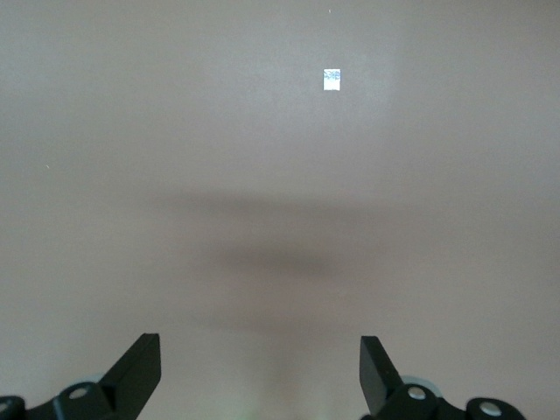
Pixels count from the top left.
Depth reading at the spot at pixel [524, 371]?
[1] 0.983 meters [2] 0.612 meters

2

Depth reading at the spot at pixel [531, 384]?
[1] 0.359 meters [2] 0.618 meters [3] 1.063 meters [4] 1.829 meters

2

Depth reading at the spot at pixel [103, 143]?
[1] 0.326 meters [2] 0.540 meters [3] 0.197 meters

2

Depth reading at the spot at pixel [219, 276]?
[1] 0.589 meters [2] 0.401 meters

1

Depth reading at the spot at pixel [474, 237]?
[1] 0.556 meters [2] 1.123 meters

1

